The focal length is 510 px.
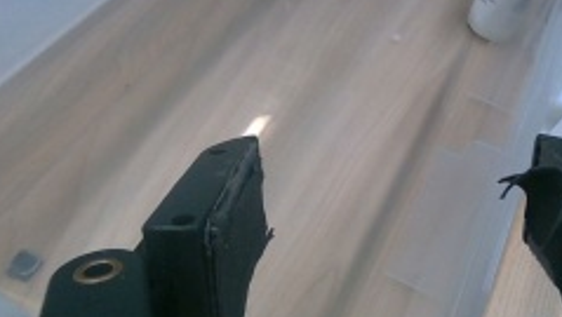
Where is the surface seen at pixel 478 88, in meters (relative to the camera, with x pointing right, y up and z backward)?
(0.113, 0.041, -0.282)

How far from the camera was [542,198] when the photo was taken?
0.305 feet

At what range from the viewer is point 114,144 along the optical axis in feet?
0.842

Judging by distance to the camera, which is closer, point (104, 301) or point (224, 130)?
point (104, 301)

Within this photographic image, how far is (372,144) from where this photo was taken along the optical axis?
257 mm

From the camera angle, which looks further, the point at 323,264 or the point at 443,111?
the point at 443,111

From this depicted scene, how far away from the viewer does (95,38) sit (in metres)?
0.298

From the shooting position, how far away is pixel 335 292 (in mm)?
212

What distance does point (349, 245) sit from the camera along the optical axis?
225 mm

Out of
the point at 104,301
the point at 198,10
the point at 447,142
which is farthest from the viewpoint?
the point at 198,10

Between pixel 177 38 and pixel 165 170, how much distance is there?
0.089m

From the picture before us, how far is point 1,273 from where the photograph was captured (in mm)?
219

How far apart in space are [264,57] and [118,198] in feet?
0.363

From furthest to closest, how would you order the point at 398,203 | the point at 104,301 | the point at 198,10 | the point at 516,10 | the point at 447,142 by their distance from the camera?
the point at 198,10
the point at 516,10
the point at 447,142
the point at 398,203
the point at 104,301

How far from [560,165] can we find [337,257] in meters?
0.142

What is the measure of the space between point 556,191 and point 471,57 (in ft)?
0.749

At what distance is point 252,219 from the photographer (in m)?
0.097

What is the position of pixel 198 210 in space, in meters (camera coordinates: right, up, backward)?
(-0.012, -0.008, -0.080)

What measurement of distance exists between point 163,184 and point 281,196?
54 mm

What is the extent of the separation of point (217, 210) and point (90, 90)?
21.7 cm

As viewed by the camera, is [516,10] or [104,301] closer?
[104,301]

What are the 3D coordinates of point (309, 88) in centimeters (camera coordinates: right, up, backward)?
(1.6, 3.8, -28.0)

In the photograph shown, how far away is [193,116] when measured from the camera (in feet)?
0.876
